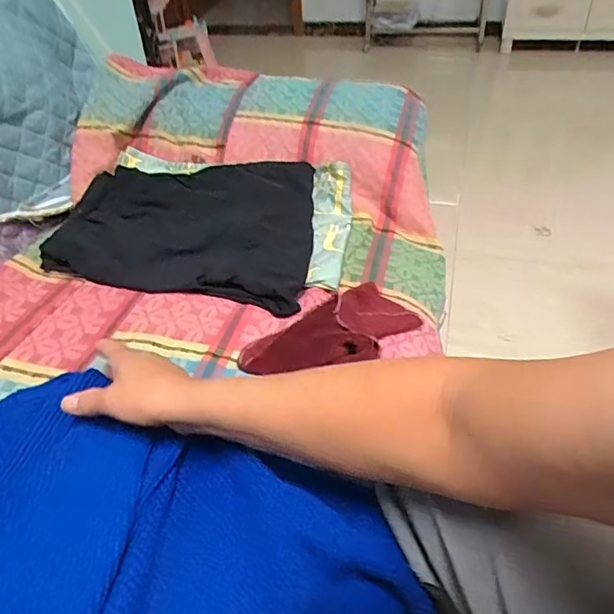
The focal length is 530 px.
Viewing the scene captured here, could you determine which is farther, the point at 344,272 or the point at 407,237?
the point at 407,237

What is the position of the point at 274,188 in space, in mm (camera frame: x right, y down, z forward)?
(-50, -180, 808)

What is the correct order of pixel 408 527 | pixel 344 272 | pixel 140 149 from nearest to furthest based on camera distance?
pixel 408 527 < pixel 344 272 < pixel 140 149

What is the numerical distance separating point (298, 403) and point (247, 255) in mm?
355

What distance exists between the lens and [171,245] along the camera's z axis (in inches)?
29.26

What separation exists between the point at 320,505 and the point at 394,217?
52.4cm

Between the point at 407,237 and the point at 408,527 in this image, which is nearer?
the point at 408,527

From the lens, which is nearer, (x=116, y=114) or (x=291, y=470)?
(x=291, y=470)

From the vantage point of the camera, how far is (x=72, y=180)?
2.814ft

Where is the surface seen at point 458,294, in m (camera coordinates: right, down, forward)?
(0.347, -0.029, 1.217)

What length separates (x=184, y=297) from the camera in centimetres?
68.0

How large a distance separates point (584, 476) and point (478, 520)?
15.0cm

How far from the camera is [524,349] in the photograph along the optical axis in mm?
1233

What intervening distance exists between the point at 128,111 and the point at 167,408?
0.657m

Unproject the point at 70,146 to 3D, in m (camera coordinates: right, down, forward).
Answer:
(-0.389, -0.263, 0.871)

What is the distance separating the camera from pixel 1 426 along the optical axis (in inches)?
19.46

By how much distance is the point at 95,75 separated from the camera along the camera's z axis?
948mm

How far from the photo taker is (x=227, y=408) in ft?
1.374

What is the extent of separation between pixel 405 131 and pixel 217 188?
33.2 centimetres

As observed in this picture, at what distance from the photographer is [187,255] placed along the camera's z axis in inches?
28.35

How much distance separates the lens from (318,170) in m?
0.870

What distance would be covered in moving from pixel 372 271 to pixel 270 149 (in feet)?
0.979

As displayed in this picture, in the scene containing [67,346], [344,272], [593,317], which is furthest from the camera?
[593,317]
